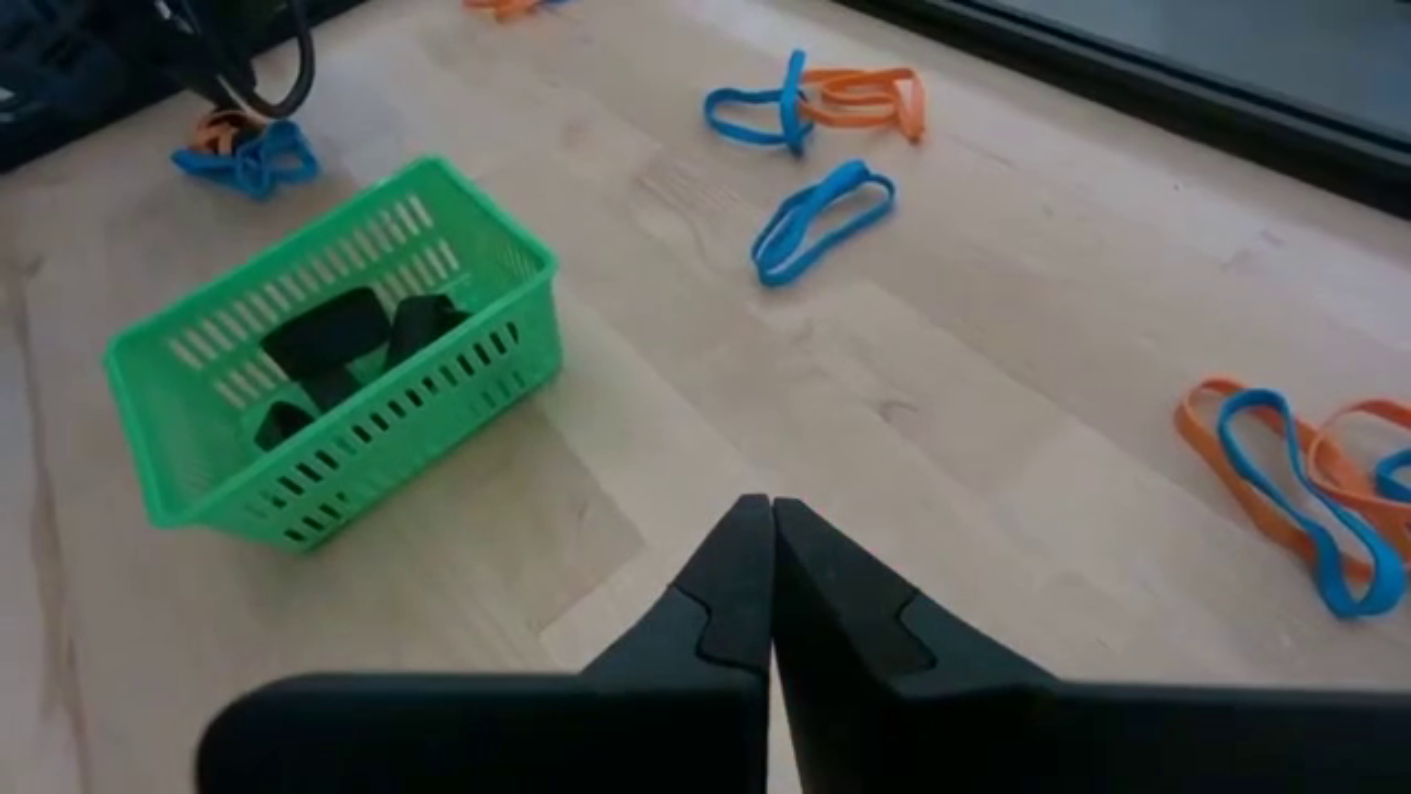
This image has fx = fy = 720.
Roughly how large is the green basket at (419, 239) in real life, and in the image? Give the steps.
Physical size ~ 15.1 cm
Edges: (141, 483), (546, 249)
Size in pixels = sqrt((546 - 141)**2 + (483 - 249)**2) = 468 px
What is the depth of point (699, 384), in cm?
28.3
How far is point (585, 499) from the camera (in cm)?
26.0
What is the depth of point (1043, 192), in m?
0.31
